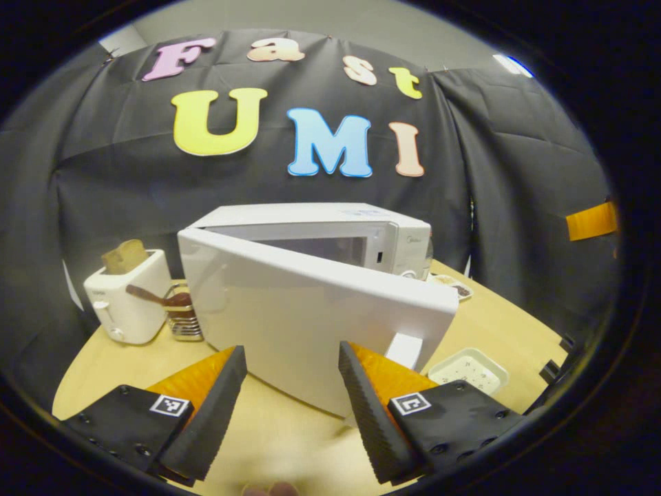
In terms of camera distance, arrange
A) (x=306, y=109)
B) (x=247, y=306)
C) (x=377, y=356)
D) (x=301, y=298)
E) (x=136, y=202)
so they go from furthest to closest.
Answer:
(x=306, y=109), (x=136, y=202), (x=247, y=306), (x=301, y=298), (x=377, y=356)

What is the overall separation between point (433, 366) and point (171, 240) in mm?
785

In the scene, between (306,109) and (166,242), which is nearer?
(166,242)

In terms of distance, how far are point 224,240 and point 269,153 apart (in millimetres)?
558

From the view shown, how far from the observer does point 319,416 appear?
0.226 meters

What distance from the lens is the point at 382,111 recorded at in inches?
31.19

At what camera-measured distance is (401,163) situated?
0.881 meters

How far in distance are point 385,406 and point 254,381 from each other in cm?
30.4

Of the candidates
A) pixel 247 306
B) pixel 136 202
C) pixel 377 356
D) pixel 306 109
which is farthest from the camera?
pixel 306 109

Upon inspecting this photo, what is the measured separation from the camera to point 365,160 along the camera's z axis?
819 mm

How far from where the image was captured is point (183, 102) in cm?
44.7

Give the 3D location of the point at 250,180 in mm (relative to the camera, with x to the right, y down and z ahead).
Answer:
(-253, -254, 648)

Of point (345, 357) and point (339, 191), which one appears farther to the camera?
point (339, 191)

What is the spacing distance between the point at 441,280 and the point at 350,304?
0.629 meters

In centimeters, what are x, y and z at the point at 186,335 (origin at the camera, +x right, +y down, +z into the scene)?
(-27.4, 19.9, 33.1)

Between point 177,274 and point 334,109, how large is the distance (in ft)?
2.956

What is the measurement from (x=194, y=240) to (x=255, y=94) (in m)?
0.686

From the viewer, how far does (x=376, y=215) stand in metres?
0.404

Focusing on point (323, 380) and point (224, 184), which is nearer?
point (323, 380)

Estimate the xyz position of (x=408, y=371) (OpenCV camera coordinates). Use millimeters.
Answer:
(47, 75, 98)

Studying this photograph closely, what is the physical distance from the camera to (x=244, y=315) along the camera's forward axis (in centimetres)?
22.9

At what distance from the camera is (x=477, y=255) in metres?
0.984

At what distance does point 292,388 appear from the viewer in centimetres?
23.9
